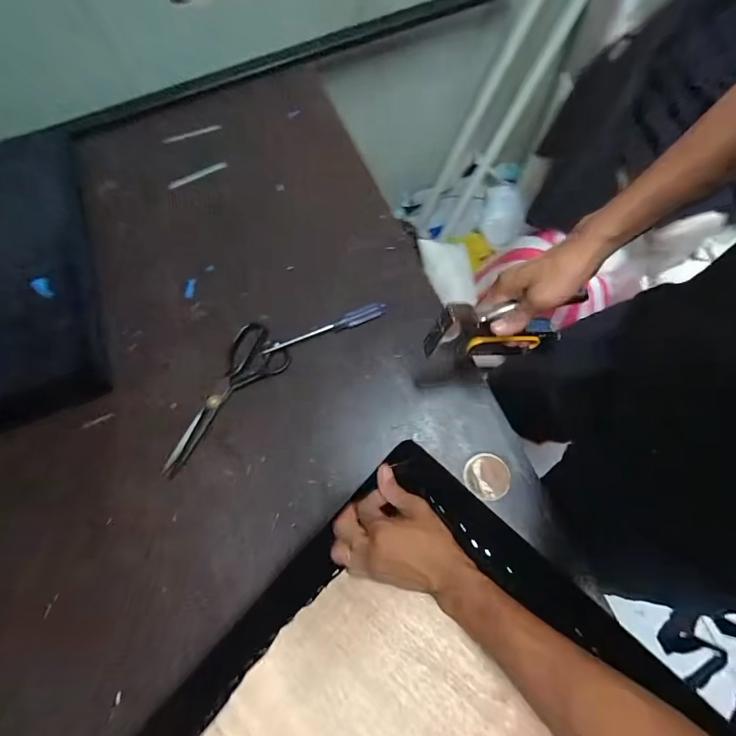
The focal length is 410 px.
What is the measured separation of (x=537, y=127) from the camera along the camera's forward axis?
1260mm

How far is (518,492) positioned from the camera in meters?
0.54

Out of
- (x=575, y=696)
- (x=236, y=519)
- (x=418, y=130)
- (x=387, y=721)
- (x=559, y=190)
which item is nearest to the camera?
(x=575, y=696)

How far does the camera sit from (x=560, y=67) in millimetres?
1083

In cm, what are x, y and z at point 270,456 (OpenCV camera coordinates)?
(-13.6, 12.4, 57.3)

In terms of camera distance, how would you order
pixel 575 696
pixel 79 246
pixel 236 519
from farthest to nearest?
pixel 79 246 → pixel 236 519 → pixel 575 696

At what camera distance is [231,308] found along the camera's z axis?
67.3 centimetres

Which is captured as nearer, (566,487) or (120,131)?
(566,487)

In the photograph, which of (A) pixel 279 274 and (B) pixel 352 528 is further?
(A) pixel 279 274

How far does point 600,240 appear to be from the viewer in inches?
15.26

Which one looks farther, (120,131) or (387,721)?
(120,131)

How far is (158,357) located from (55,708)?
0.45 meters

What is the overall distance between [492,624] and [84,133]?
106.0 cm

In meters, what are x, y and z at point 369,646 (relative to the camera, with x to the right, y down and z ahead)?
(0.001, 0.303, 0.448)

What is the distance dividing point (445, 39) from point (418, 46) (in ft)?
0.21

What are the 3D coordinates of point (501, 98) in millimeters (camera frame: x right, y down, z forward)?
(372, -748, 1144)

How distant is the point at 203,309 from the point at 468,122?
0.99m

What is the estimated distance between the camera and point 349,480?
0.56 metres

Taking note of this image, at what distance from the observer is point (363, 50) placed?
879 millimetres

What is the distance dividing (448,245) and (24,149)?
1094mm

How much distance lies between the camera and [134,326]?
65.3 cm

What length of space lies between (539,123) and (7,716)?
1.68 meters

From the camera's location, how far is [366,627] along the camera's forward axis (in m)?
0.46
